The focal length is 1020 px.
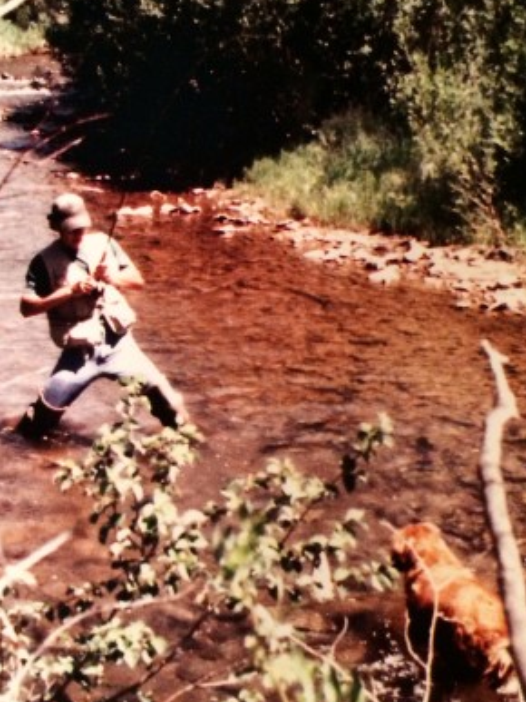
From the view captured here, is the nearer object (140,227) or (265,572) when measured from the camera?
(265,572)

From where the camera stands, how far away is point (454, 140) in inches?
505

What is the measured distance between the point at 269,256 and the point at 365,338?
11.0ft

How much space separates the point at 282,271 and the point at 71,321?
5458 millimetres

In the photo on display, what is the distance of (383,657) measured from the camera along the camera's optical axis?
17.4ft

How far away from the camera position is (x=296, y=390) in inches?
352

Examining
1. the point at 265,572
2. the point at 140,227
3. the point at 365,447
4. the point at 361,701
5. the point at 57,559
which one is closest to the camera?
the point at 361,701

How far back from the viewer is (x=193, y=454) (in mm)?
3567

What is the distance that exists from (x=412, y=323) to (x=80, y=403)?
3633 mm

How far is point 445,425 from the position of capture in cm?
806

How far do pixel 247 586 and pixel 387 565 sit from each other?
3.64 ft

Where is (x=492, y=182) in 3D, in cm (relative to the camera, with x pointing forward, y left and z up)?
(1276, -283, 208)

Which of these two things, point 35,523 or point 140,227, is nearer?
point 35,523

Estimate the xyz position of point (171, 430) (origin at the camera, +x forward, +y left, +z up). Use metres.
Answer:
(3.49, 0.32, -0.28)

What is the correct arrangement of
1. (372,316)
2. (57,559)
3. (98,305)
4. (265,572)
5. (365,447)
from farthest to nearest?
(372,316)
(98,305)
(57,559)
(365,447)
(265,572)

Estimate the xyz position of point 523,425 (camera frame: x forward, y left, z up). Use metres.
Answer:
(7.94, -2.01, -0.58)

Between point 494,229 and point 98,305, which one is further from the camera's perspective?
point 494,229

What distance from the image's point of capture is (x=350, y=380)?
916 centimetres

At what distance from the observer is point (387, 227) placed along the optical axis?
13893 millimetres

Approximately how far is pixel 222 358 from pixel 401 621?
4588 millimetres

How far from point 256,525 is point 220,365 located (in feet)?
24.8

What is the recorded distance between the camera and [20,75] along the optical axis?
31666 mm

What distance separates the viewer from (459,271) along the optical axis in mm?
11963
